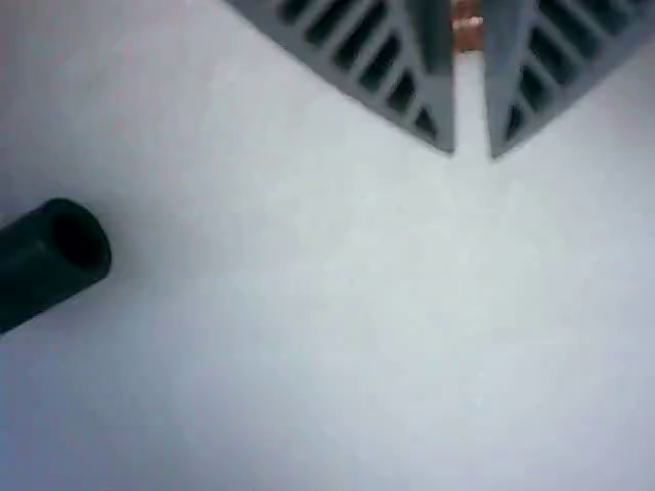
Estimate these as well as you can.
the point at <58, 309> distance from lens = 0.193 m.
